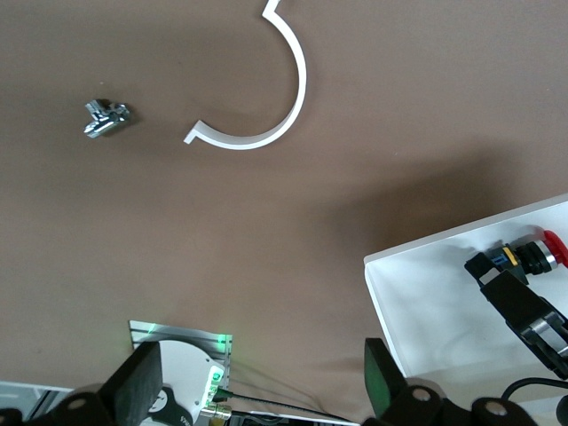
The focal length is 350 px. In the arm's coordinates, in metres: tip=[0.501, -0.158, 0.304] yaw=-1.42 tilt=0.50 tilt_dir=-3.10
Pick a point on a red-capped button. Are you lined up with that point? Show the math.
Red-capped button: at (533, 254)
Spot straight below the gripper: (291, 127)
Error right in the picture ≈ 0.254 m
Error up in the picture ≈ -0.088 m
Picture right, in the arm's axes = (cos(yaw), sin(yaw)) = (cos(-1.42), sin(-1.42)) = (0.150, -0.989)
Picture up, in the arm's axes = (-sin(yaw), cos(yaw)) = (0.989, 0.150)
Move = error right × picture right + error up × picture up = 0.254 × (0.150, -0.989) + (-0.088) × (0.989, 0.150) = (-0.049, -0.264) m
Target = tip + move = (0.501, -0.158) + (-0.049, -0.264) = (0.452, -0.422) m
Length of the move = √((-0.049)² + (-0.264)²) = 0.269 m
Lined up (within 0.02 m)? 0.269 ≥ 0.02, so no
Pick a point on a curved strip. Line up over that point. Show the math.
Curved strip: at (296, 99)
Spot straight below the gripper: (291, 127)
Error right in the picture ≈ 0.008 m
Error up in the picture ≈ 0.036 m
Picture right, in the arm's axes = (cos(yaw), sin(yaw)) = (cos(-1.42), sin(-1.42)) = (0.150, -0.989)
Picture up, in the arm's axes = (-sin(yaw), cos(yaw)) = (0.989, 0.150)
Move = error right × picture right + error up × picture up = 0.008 × (0.150, -0.989) + 0.036 × (0.989, 0.150) = (0.037, -0.003) m
Target = tip + move = (0.501, -0.158) + (0.037, -0.003) = (0.538, -0.161) m
Length of the move = √(0.037² + (-0.003)²) = 0.037 m
Lined up before moving (within 0.02 m)? 0.037 ≥ 0.02, so no
